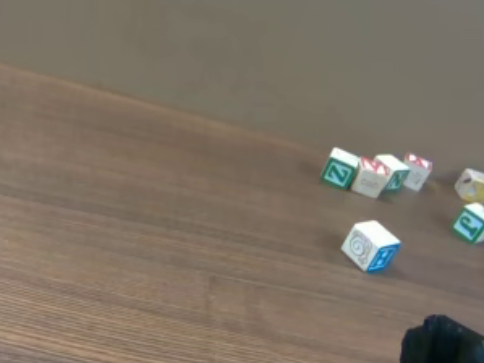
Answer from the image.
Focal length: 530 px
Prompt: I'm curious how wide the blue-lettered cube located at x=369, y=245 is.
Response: 4.2 cm

